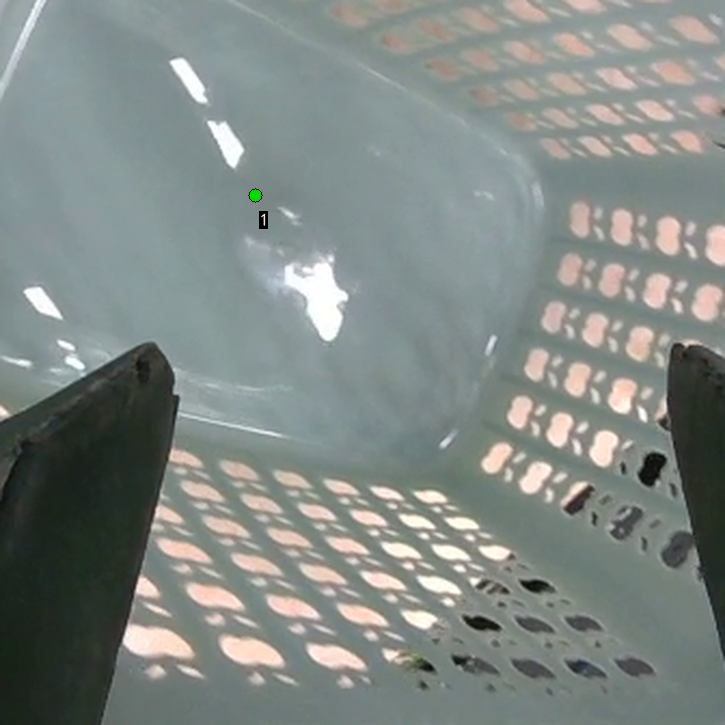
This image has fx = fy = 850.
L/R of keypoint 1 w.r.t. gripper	Left
